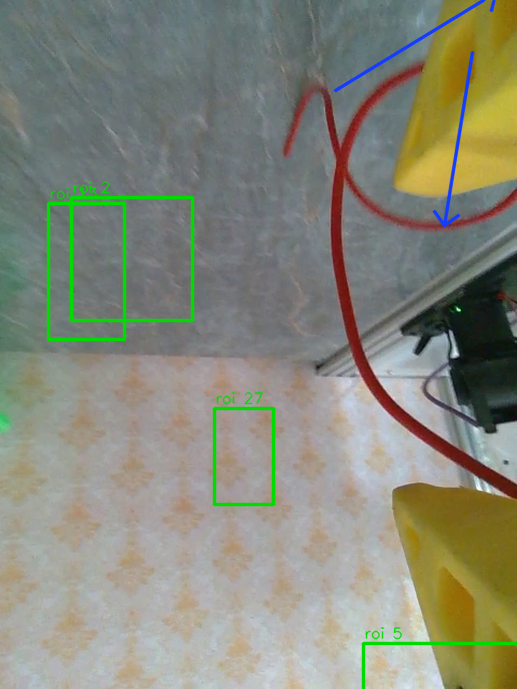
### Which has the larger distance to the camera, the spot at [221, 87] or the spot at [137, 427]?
The spot at [137, 427].

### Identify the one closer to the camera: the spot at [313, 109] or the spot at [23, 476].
The spot at [313, 109].

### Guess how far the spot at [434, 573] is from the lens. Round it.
3 inches.

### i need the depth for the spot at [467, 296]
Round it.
19 inches.

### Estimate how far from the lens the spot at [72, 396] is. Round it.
24 inches.

